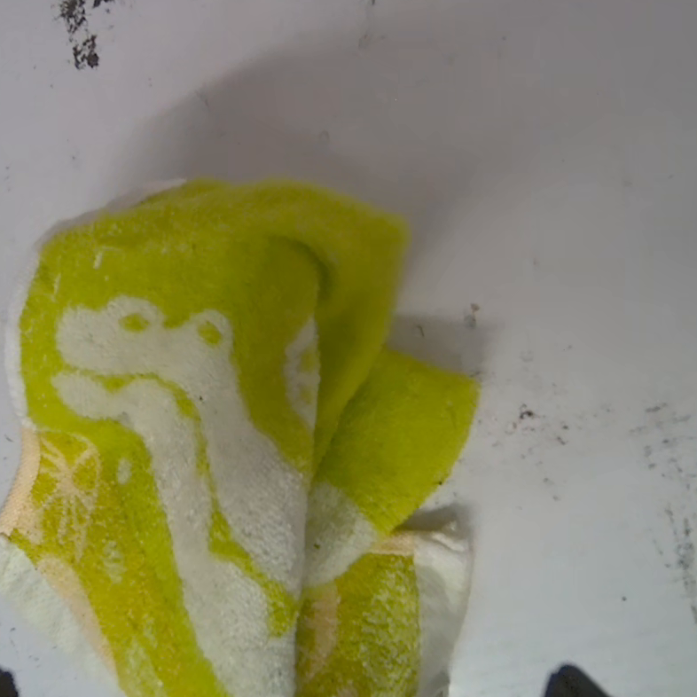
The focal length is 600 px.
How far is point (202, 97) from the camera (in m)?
0.22
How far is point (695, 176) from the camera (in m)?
0.18
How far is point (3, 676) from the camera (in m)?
0.09
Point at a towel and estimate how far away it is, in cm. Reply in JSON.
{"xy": [234, 443], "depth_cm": 14.5}
